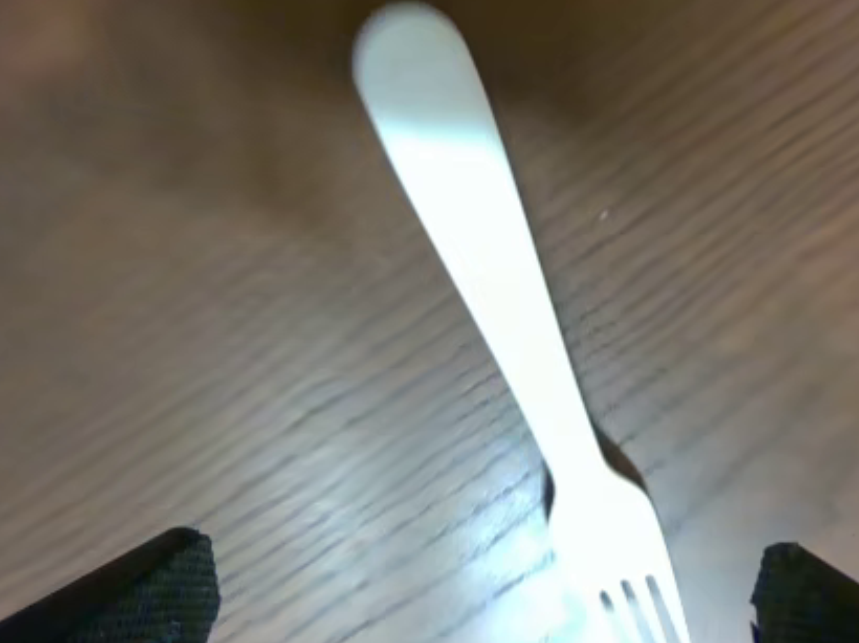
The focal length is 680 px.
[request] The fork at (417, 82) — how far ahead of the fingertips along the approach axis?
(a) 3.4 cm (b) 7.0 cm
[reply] (b)
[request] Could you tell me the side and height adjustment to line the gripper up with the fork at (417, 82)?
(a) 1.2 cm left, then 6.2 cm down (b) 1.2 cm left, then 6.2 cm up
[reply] (b)
